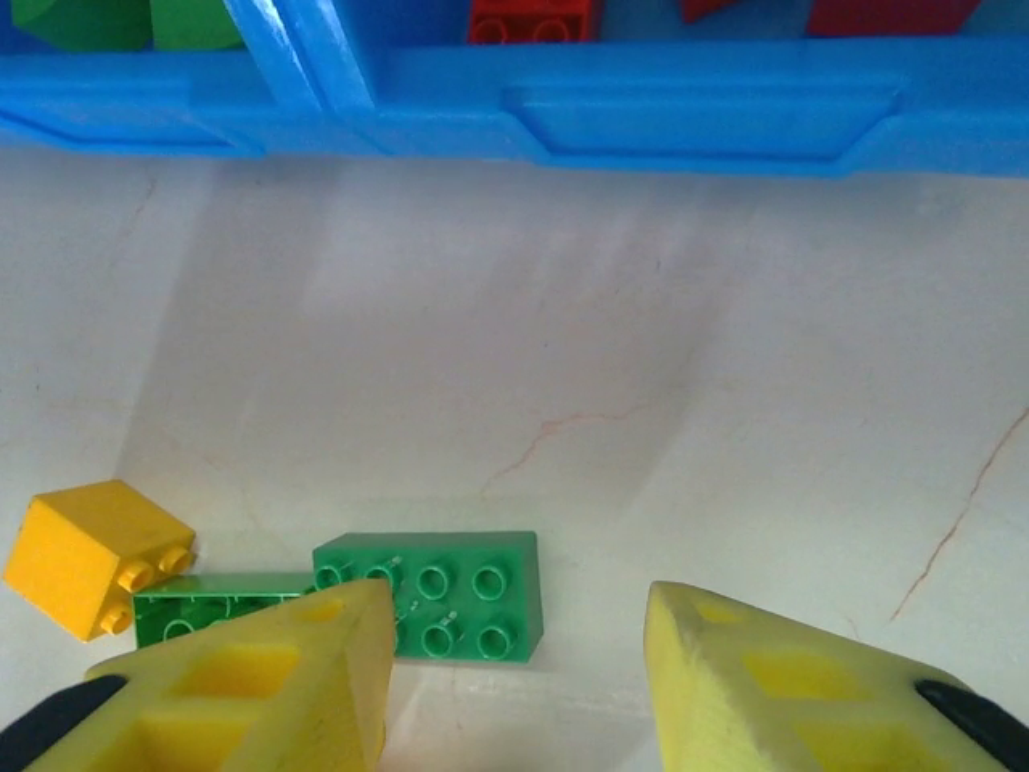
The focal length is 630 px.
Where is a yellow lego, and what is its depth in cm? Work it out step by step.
Location: (95, 555)
Edges: (29, 505), (142, 589)
Span in the image = sqrt((142 - 29)^2 + (589 - 505)^2) = 141 px
Real span ≈ 4.5 cm
Distance from the camera = focal length * real span / span in the image = 630 * 4.5 / 141 = 20.1 cm
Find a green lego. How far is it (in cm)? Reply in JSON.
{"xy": [436, 587], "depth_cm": 17.4}
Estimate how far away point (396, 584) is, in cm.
17.5
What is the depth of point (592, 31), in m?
0.164
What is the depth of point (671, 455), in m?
0.177
